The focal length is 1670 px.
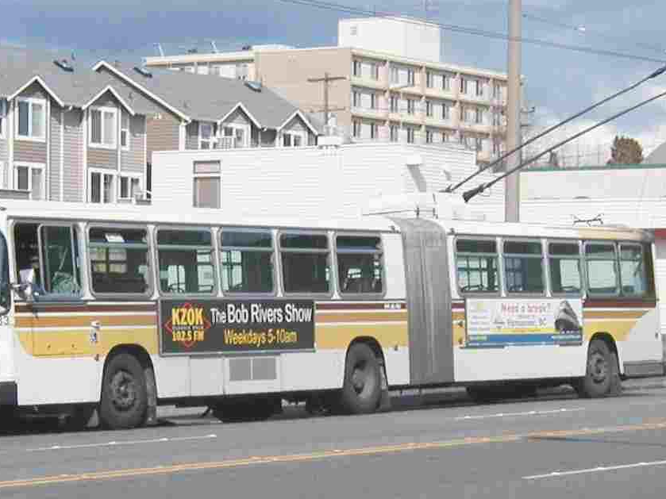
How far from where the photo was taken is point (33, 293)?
1911cm

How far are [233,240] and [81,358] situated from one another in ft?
10.4

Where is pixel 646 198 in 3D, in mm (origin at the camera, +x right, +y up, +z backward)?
(10291, 1668, -55220)

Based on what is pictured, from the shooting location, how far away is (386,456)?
51.8ft

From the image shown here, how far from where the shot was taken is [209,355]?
846 inches

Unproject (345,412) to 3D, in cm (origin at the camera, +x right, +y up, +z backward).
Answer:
(18, -230, -2361)

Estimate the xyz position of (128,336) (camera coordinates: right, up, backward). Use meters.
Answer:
(-2.49, -1.07, -20.35)

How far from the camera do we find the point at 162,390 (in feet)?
68.2

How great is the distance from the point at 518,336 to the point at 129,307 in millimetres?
8264

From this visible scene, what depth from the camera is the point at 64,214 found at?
1969 centimetres

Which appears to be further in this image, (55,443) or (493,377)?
(493,377)

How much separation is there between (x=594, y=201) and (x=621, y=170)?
7.27 metres

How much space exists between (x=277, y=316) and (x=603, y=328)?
26.1ft

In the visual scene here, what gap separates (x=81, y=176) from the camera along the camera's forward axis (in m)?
75.6

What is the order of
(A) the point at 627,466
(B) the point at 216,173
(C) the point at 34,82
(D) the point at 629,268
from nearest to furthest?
(A) the point at 627,466
(D) the point at 629,268
(B) the point at 216,173
(C) the point at 34,82

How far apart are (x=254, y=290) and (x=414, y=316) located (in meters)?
3.41

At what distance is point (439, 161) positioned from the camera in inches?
1952

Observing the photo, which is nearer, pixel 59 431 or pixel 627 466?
pixel 627 466

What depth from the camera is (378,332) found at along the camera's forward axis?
24082 mm

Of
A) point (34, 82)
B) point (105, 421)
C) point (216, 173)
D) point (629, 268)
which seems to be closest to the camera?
point (105, 421)

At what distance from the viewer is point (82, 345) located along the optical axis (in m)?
19.7

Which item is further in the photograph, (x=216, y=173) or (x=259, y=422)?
(x=216, y=173)

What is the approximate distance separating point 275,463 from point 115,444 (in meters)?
2.88
